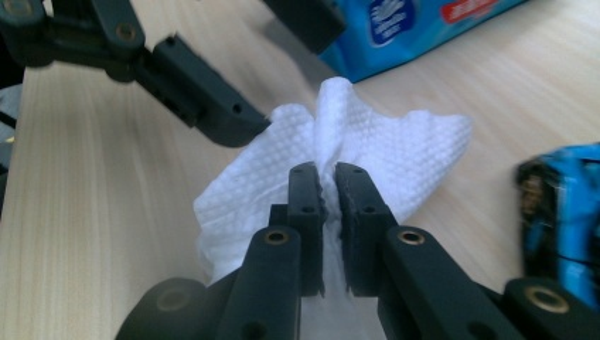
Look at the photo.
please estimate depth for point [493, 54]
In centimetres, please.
Roughly 19.4 cm

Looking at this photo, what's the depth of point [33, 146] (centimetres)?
Roughly 21.0 cm

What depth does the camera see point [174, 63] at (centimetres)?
Roughly 9.0 cm

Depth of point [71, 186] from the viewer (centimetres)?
Roughly 18.5 cm

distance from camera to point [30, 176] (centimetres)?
Roughly 19.4 cm

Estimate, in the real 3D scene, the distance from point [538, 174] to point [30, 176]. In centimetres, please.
Roughly 27.9 cm

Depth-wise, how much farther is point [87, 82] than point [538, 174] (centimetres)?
Roughly 11.5 cm

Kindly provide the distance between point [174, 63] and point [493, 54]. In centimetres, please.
Roughly 19.6 cm

